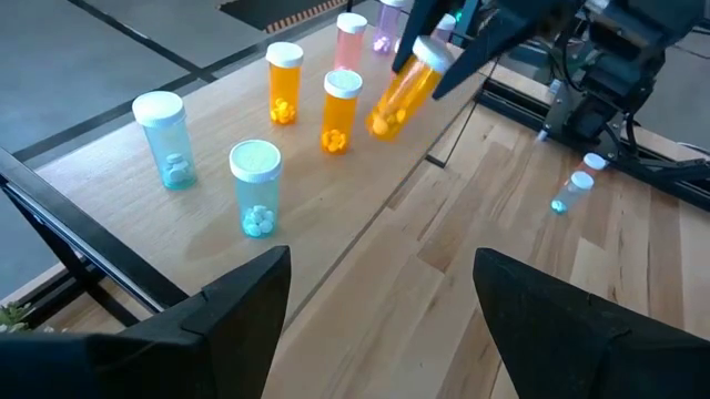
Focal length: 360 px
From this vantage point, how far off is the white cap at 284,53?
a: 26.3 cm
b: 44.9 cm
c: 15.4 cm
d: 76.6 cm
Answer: a
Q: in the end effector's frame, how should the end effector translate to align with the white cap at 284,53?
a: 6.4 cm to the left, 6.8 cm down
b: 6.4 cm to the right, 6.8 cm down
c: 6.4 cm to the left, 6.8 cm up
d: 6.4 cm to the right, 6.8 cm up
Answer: c
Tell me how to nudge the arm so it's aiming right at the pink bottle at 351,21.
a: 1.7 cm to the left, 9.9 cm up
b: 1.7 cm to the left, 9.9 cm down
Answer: a
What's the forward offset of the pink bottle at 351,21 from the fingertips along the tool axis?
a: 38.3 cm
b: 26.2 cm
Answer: b
